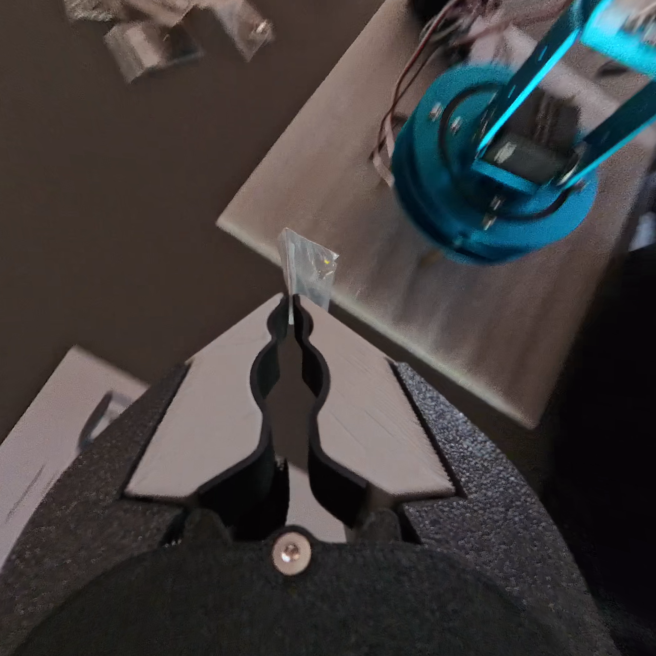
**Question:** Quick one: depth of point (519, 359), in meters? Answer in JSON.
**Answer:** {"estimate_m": 0.281}

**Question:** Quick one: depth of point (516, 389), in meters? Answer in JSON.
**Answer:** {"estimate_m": 0.276}

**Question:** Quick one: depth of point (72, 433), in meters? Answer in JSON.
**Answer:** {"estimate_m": 0.196}

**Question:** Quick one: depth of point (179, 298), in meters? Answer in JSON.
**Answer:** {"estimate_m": 0.226}

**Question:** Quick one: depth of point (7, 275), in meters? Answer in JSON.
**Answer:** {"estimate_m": 0.200}

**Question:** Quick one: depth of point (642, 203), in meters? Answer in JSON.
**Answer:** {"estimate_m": 0.343}

